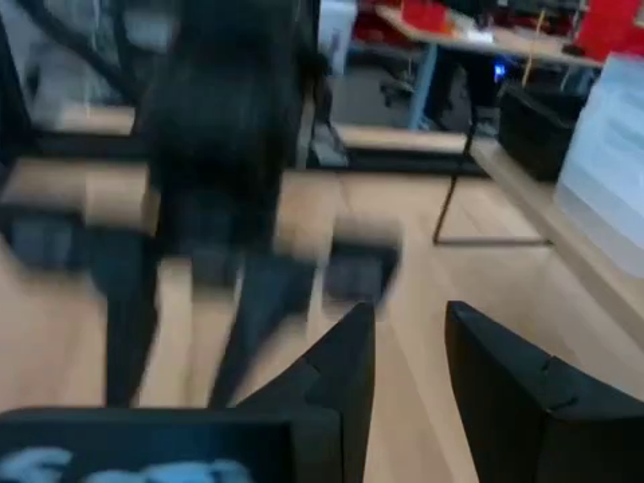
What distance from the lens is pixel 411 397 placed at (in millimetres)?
366

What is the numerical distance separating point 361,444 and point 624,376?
44.8cm

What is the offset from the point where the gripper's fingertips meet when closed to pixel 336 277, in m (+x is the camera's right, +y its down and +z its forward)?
(-0.015, -0.002, 0.098)

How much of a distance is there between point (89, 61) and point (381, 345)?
19.72 inches

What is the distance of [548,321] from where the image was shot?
454mm

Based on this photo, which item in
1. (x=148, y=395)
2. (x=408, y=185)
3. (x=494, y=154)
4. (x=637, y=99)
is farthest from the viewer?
(x=408, y=185)

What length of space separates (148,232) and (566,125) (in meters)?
0.337

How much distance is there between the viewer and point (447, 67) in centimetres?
263.5

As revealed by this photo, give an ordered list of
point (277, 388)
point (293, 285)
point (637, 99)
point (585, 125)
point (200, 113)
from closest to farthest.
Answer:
point (277, 388), point (200, 113), point (293, 285), point (637, 99), point (585, 125)

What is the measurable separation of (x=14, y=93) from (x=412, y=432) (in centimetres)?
58.9

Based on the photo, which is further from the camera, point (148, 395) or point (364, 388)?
point (148, 395)

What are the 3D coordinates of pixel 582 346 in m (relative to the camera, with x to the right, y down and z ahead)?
(0.274, 0.111, 0.427)

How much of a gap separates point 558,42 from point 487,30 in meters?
0.449

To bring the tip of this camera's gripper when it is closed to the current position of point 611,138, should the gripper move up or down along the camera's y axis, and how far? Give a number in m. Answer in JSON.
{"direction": "up", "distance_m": 0.093}

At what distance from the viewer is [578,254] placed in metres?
0.307

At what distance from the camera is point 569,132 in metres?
0.349

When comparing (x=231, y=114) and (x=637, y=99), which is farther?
(x=637, y=99)

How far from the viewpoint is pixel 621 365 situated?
1.348 ft

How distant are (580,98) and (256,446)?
0.501 metres

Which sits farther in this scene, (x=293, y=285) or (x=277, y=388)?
(x=293, y=285)

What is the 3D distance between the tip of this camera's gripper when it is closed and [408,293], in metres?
0.374

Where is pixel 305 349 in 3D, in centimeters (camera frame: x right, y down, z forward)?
(-1.4, 9.9, 40.0)

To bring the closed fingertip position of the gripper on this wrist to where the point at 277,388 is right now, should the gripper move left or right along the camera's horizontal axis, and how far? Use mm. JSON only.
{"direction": "left", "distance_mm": 28}

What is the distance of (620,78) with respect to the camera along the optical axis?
11.12 inches

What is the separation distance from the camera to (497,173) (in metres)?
0.410

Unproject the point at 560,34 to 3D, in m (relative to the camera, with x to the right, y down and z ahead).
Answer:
(1.531, -1.336, 2.631)

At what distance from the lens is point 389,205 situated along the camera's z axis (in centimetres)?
61.8
